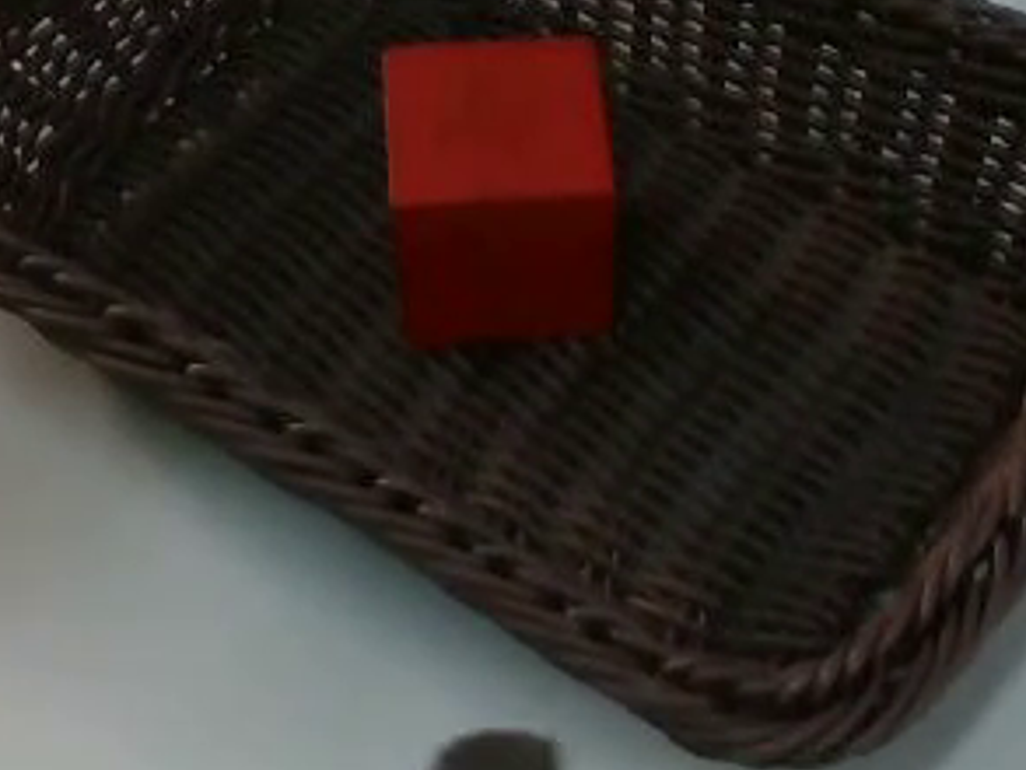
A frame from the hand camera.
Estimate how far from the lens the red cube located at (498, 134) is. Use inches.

18.5 in or so.

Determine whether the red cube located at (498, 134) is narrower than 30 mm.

No.

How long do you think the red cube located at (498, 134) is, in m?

About 0.068 m, I think.

